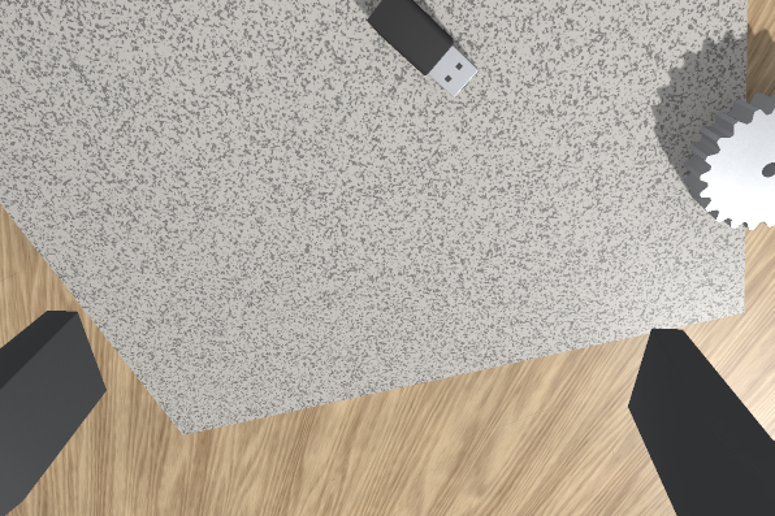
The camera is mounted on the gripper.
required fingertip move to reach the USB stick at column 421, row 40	right: 0.9 centimeters, up: 4.3 centimeters and forward: 10.2 centimeters
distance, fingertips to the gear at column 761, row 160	16.1 centimeters
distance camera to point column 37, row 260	22.0 centimeters
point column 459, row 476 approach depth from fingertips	11.7 centimeters
